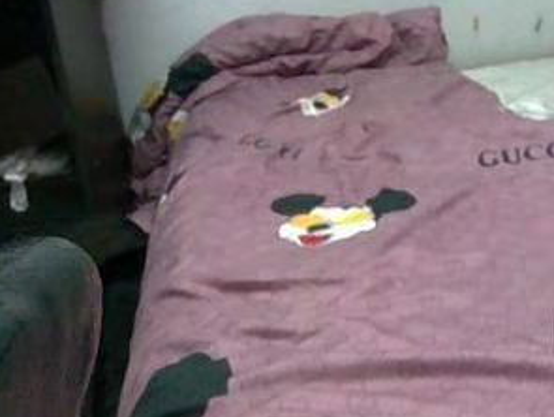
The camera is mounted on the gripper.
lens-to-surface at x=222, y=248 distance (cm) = 67.6
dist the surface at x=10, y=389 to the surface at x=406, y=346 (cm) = 40.5
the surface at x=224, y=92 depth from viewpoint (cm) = 130.1
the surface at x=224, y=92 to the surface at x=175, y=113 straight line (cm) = 9.3
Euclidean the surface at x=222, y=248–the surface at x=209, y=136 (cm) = 40.1
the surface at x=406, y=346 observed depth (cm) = 45.5
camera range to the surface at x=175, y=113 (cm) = 132.0
